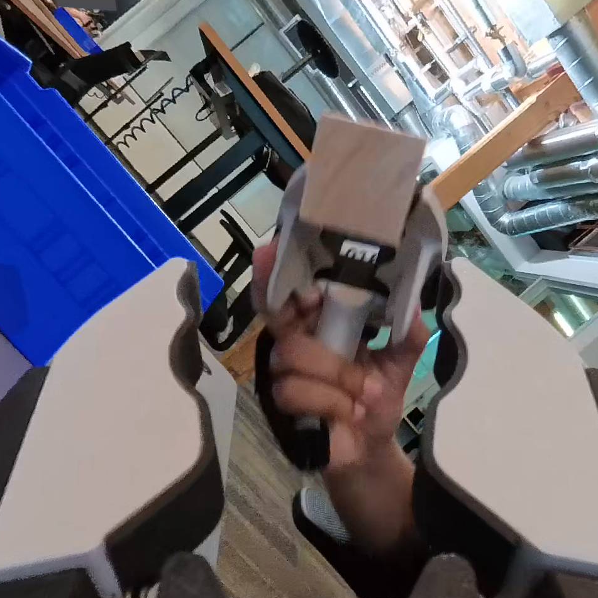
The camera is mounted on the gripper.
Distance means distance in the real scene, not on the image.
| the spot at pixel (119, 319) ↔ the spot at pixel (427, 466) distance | 0.066 metres |
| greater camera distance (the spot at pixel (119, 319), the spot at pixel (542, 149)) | the spot at pixel (542, 149) |
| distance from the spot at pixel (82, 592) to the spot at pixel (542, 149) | 3.395 metres |
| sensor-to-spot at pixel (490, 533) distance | 0.064 metres |
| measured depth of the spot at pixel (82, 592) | 0.061 metres |
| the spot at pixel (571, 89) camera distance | 2.950 metres |
